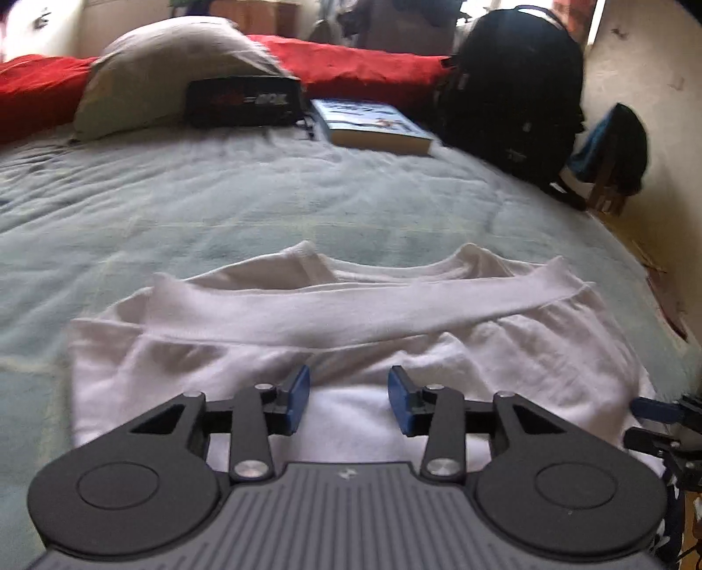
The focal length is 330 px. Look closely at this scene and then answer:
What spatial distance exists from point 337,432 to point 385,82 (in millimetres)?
797

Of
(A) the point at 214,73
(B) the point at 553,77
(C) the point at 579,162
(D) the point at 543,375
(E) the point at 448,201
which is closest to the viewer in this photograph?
(D) the point at 543,375

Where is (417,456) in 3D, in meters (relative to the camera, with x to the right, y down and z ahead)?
(0.032, 0.073, 0.135)

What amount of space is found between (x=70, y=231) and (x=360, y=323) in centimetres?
26.9

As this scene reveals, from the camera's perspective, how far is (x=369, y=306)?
201mm

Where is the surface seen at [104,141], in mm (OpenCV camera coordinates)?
(-393, -250, 375)

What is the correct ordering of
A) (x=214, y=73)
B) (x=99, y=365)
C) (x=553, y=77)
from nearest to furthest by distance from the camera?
(x=99, y=365) → (x=214, y=73) → (x=553, y=77)

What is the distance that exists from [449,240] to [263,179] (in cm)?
20.6

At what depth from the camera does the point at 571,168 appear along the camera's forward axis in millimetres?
1054

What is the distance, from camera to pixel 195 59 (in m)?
0.428

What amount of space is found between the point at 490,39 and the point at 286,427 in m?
0.801

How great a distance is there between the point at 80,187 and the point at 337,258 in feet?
1.041

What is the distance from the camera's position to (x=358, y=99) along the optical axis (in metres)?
0.666

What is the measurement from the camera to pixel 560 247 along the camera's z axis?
1.251ft

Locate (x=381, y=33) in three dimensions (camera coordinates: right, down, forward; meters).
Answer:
(0.179, -1.401, 1.326)

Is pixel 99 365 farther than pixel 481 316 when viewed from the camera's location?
No

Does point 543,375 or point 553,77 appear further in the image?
point 553,77

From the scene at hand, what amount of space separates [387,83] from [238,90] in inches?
15.72

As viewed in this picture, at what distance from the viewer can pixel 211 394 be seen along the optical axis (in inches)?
5.23

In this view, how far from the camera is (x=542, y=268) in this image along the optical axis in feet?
0.936

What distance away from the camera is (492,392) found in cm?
16.6

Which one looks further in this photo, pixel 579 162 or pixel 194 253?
pixel 579 162

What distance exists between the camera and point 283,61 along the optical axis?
2.191ft
